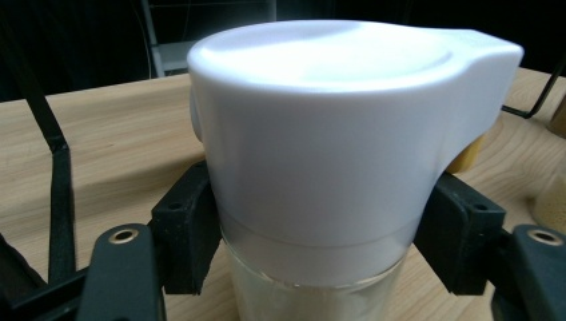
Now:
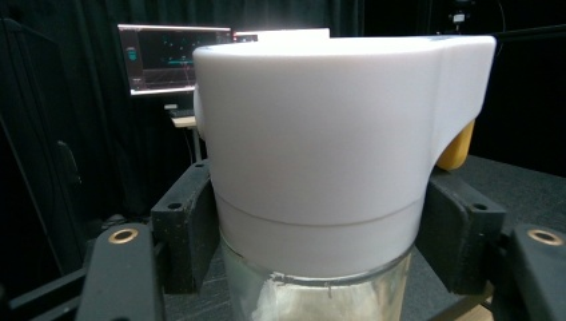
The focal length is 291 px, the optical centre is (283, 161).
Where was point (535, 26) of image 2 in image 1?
out of view
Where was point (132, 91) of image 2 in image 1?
out of view
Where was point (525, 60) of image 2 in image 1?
out of view
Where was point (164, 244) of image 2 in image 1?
on the gripper
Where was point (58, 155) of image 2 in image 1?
out of view
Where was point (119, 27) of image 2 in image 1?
out of view
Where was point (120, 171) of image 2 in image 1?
[60, 49]
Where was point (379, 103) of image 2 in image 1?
moved
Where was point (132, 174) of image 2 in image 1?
[75, 53]
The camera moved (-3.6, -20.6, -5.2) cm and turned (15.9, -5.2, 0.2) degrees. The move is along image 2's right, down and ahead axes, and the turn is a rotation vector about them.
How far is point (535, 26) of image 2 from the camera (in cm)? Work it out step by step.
Match in image 1: out of view, so can't triangulate
Estimated depth ≈ 109.7 cm
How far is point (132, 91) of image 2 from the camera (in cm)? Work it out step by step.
Match in image 1: out of view, so can't triangulate
Estimated depth ≈ 152.4 cm
